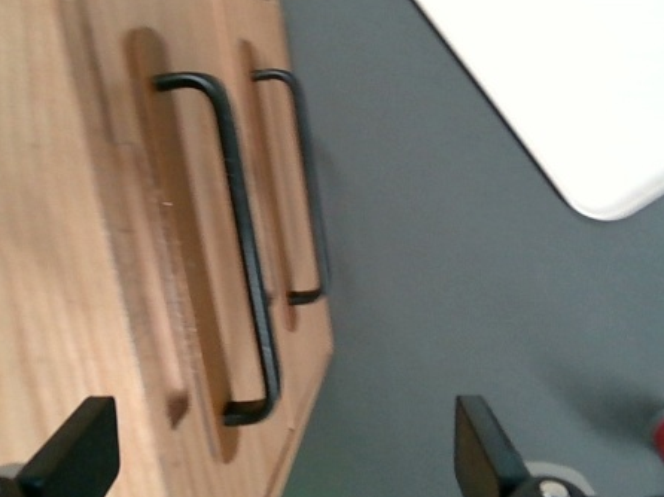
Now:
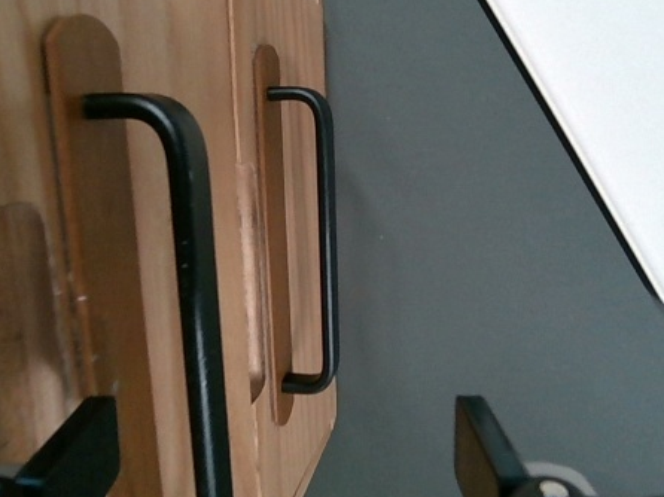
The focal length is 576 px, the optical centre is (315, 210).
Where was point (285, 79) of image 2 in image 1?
[262, 65]
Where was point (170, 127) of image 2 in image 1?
[211, 90]
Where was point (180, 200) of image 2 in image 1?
[223, 134]
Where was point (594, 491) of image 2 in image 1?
[544, 367]
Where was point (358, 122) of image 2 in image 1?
[319, 97]
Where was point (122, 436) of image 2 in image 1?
[199, 298]
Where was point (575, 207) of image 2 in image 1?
[497, 141]
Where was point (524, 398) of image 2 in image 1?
[480, 300]
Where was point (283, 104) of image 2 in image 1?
[263, 85]
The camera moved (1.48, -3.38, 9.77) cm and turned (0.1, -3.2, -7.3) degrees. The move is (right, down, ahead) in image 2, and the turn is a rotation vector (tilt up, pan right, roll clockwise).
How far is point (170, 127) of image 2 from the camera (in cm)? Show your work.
Match in image 1: (211, 90)
Lens distortion: small
With the camera's turn undone = (211, 90) rotated by (-0.1, 3.2, 7.3) degrees = (260, 82)
Disparity in x = 260 - 170 = 90 px
Pixels from centre = 260 - 315 = -55 px
Depth = (focal length * move right - pixels from centre * move ahead) / disparity = (576 * 1.48 - (-55) * 9.77) / 90 = (852.48 - (-537.35)) / 90 = 1389.83 / 90 = 15.4 cm
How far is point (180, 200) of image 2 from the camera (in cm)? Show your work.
Match in image 1: (223, 134)
Lens distortion: small
With the camera's turn undone = (223, 134) rotated by (-0.1, 3.2, 7.3) degrees = (266, 127)
Disparity in x = 266 - 180 = 86 px
Pixels from centre = 266 - 315 = -49 px
Depth = (focal length * move right - pixels from centre * move ahead) / disparity = (576 * 1.48 - (-49) * 9.77) / 86 = (852.48 - (-478.73)) / 86 = 1331.21 / 86 = 15.5 cm
